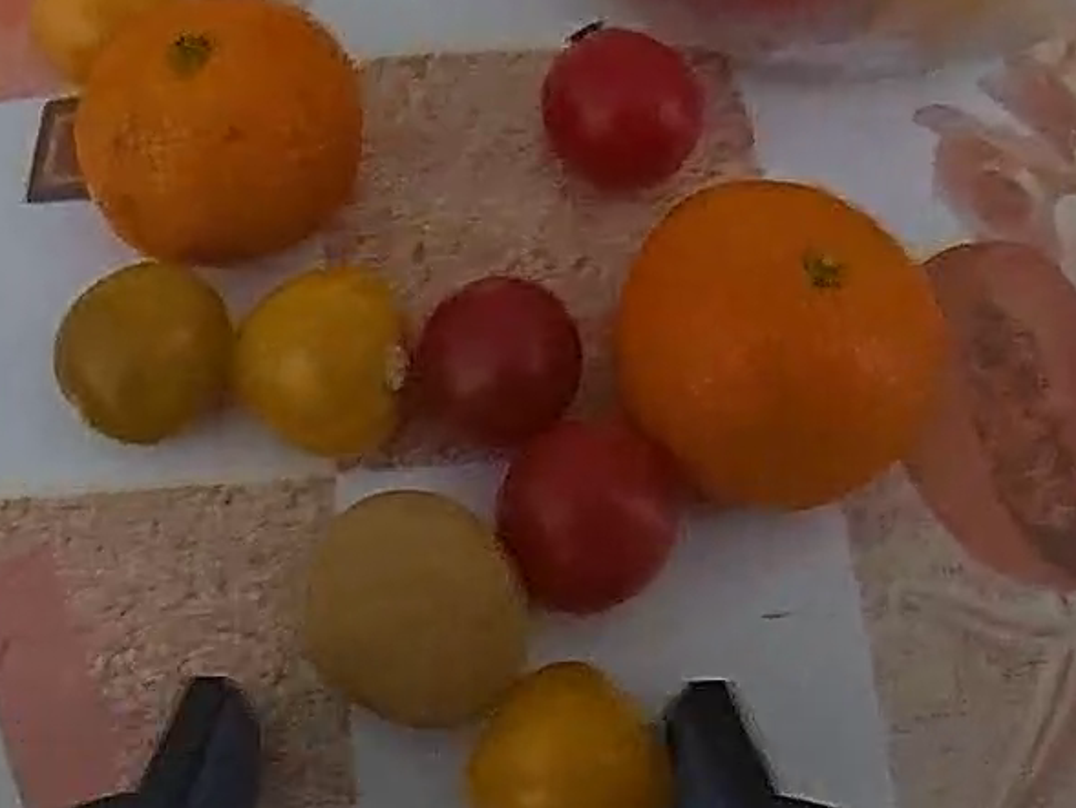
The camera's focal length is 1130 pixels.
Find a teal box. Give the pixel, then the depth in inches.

I don't see the teal box anywhere in the frame.

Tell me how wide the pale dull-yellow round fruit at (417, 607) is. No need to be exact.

Approx. 1 in

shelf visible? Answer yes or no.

No

